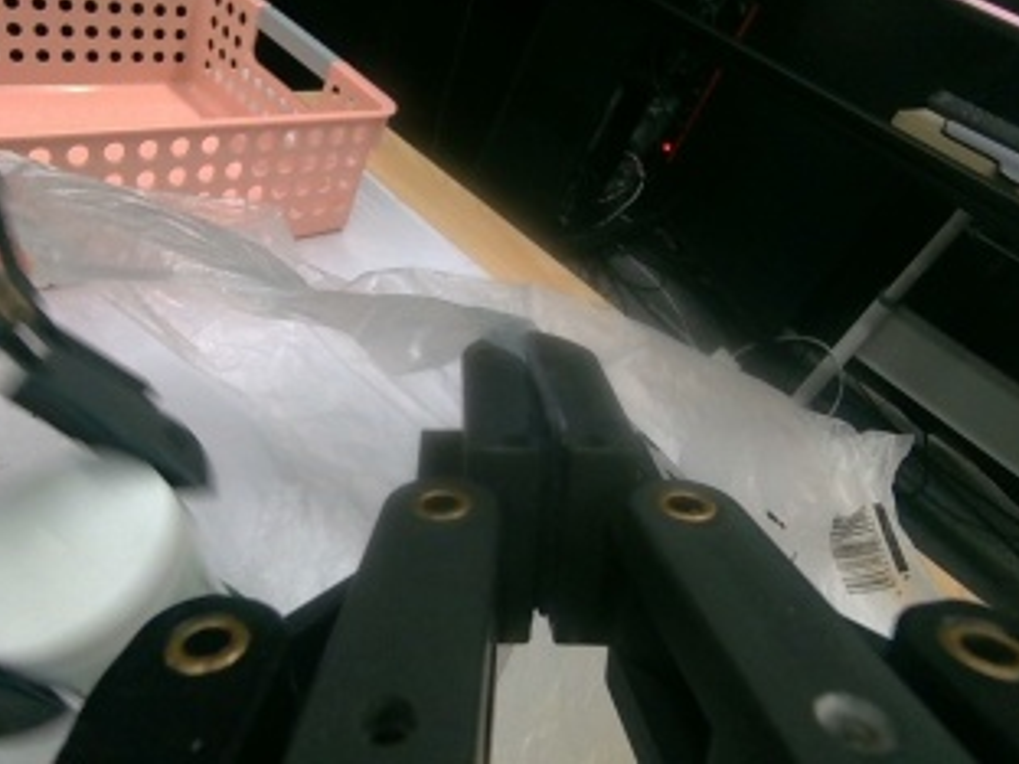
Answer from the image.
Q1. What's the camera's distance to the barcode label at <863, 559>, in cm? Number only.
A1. 30.0

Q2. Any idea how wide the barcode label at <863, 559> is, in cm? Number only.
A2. 2.2

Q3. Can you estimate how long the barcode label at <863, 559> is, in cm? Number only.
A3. 3.1

